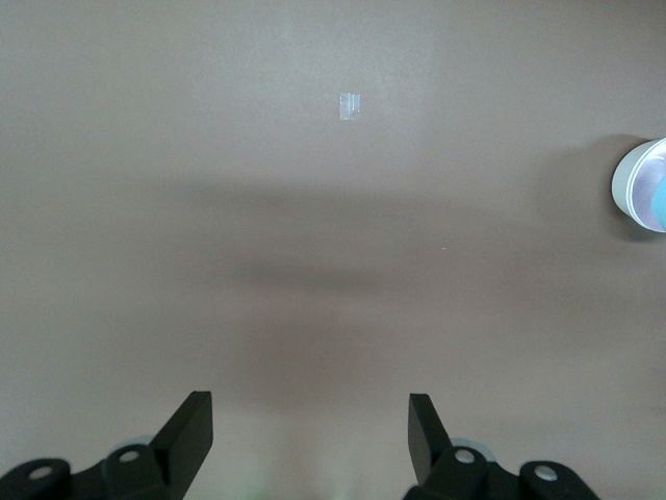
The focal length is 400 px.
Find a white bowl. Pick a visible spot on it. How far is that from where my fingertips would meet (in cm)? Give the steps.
Where the fingertips would meet: pixel (310, 407), depth ≈ 16.4 cm
White bowl: pixel (639, 174), depth ≈ 47.7 cm
Forward = object depth - fingertip depth = 47.7 - 16.4 = 31.3 cm
Right of the fingertips ≈ 37.2 cm
Down from the fingertips ≈ -15.8 cm
Total distance = sqrt(forward^2 + right^2 + down^2) = sqrt(31.3^2 + 37.2^2 + (-15.8)^2) = 51.1 cm
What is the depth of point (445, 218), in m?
0.532
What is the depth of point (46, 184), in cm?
50.0
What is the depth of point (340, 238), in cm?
53.3
